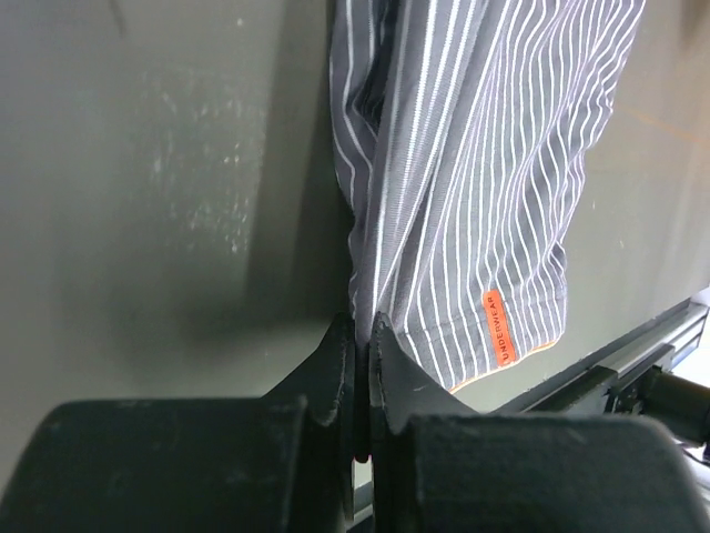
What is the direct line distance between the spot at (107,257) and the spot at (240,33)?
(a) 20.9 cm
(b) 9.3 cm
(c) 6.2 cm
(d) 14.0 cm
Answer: c
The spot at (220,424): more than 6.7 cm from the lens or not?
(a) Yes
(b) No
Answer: b
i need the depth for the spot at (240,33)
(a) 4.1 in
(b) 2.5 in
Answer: a
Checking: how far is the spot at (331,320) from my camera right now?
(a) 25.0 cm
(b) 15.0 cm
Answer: b
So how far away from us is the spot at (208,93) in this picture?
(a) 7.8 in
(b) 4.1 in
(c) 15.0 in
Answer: b
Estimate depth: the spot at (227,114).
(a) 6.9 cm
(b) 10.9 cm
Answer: b
